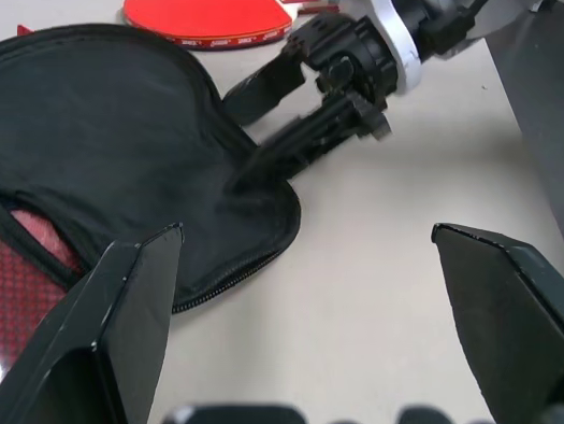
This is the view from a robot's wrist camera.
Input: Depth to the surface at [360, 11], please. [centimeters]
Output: 20.5 centimeters
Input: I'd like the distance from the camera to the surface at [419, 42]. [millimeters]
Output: 217 millimeters
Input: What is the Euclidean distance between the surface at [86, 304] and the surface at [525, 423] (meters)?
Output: 0.072 meters
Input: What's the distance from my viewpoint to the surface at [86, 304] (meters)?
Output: 0.065 meters
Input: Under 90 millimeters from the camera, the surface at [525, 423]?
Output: yes
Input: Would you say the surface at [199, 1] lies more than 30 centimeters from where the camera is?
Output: yes
